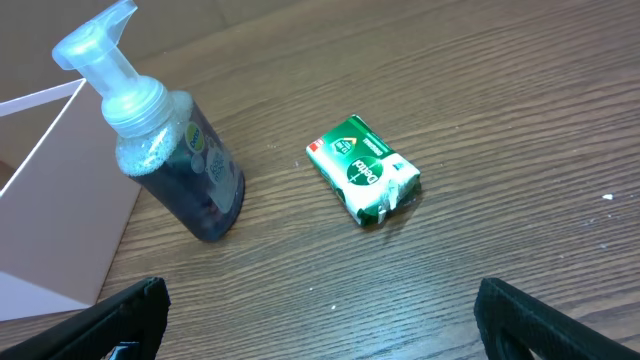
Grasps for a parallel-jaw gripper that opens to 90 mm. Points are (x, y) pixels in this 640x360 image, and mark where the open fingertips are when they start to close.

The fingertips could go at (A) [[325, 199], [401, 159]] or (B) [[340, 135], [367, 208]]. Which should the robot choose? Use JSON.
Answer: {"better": "A", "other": "finger_hits_object"}

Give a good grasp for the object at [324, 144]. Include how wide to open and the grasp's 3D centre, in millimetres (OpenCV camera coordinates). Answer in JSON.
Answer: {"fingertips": [[312, 202], [398, 143]], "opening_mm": 90, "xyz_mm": [33, -6, 272]}

